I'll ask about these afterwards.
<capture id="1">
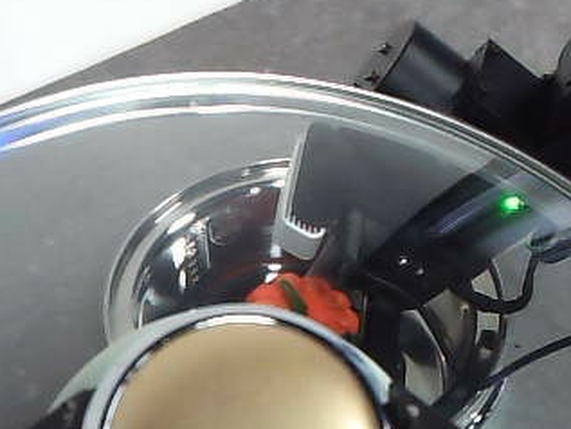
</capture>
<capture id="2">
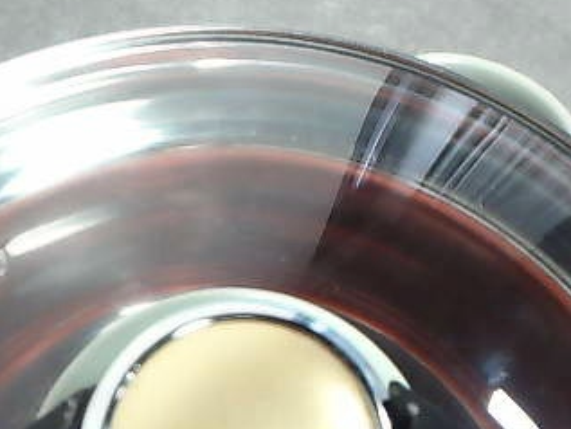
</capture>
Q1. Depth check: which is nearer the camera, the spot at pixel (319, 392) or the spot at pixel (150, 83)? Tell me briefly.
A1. That would be the spot at pixel (319, 392).

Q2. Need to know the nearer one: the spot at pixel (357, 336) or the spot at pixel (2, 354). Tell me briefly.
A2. Closer: the spot at pixel (357, 336)

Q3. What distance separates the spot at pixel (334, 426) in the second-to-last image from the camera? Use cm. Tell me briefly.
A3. Somewhere near 10.5 centimetres.

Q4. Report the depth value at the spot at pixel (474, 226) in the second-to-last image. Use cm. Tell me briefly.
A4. It's 26.6 centimetres away.

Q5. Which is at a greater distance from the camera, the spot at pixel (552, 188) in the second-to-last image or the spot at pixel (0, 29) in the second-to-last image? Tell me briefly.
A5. The more distant is the spot at pixel (0, 29) in the second-to-last image.

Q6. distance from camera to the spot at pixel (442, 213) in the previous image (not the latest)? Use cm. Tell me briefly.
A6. Close to 26.6 centimetres.

